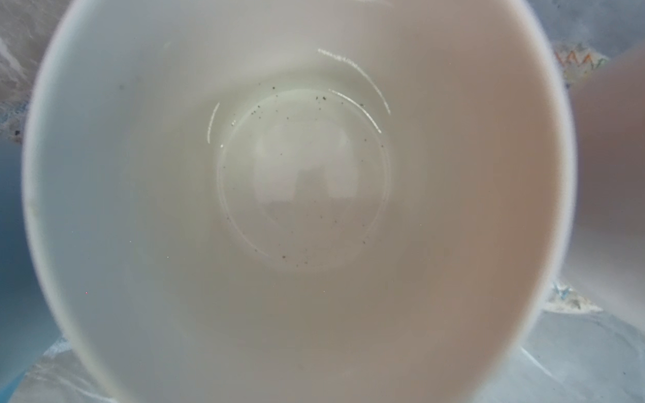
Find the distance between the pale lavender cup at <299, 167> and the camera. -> 5.1 inches
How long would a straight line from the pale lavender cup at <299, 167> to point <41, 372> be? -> 5.6 inches
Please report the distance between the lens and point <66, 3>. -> 5.9 inches
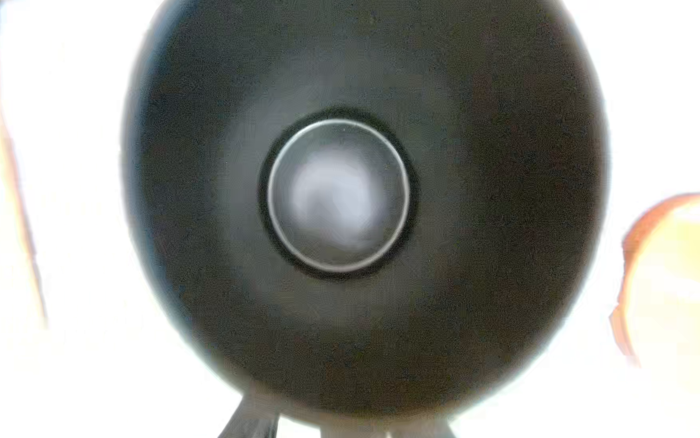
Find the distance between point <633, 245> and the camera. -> 6.0 inches
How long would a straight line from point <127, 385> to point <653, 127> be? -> 12.5 inches
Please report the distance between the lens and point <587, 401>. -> 6.4 inches
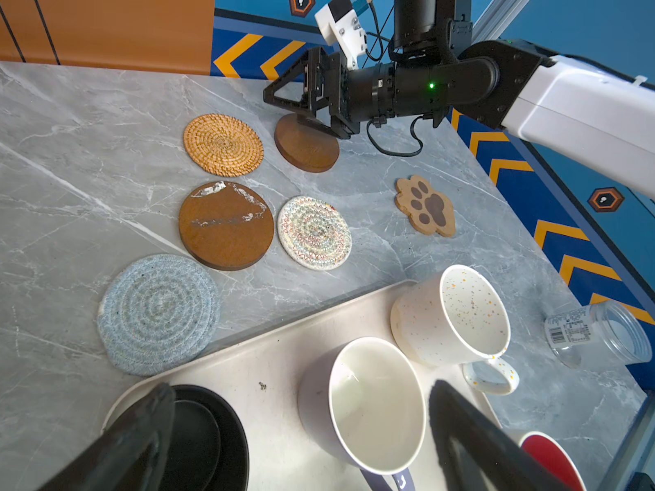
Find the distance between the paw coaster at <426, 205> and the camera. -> 19.6 inches
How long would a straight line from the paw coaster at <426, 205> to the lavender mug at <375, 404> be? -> 13.0 inches
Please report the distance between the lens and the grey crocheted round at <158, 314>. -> 9.8 inches
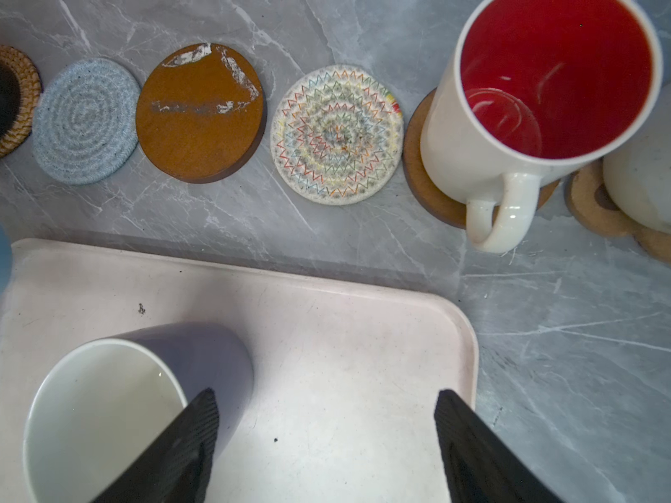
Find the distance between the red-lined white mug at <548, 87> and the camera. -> 6.8 inches
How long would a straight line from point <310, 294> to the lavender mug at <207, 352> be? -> 3.1 inches
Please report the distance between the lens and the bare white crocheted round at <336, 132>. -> 8.6 inches
